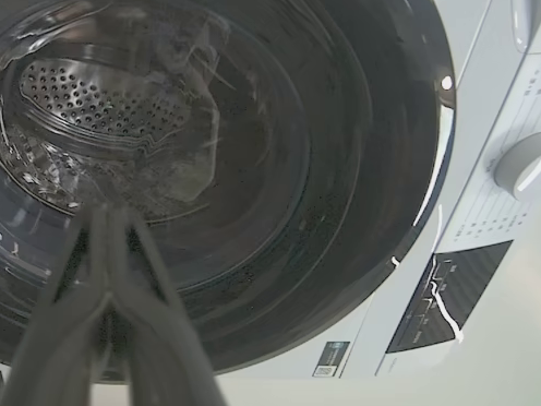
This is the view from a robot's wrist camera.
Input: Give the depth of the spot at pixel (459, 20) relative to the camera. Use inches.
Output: 16.3
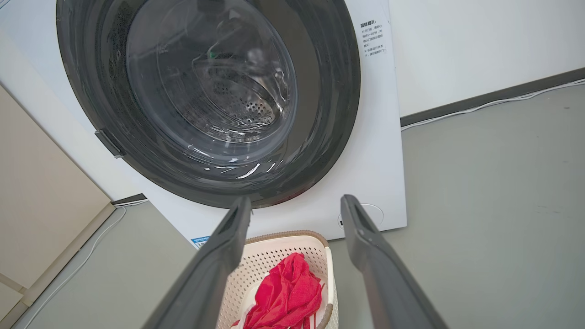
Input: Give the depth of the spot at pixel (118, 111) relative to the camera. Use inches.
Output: 17.1
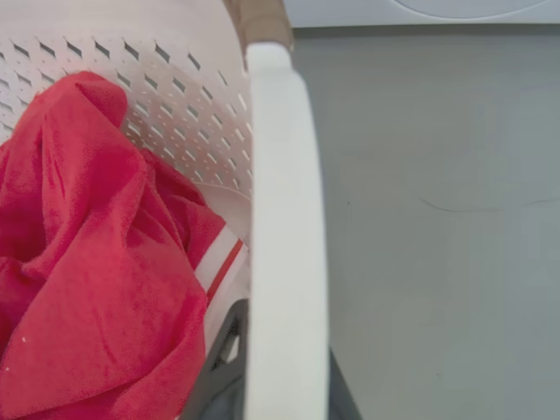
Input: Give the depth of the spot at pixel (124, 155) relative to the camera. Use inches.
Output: 5.7
